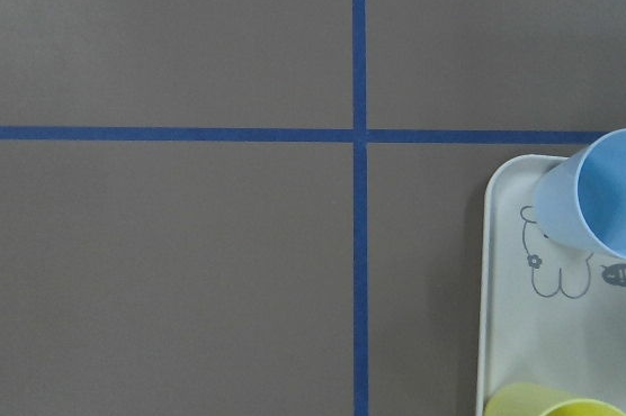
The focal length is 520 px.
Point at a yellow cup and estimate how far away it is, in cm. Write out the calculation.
Location: (520, 405)
Edges: (486, 405), (611, 405)
Apparent size = 611 - 486 = 125 px
True size ≈ 7.7 cm
Depth = focal length · true size / apparent size = 520 · 7.7 / 125 = 32.0 cm
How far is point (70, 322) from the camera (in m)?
0.340
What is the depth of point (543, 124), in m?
0.387
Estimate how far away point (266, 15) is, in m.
0.382
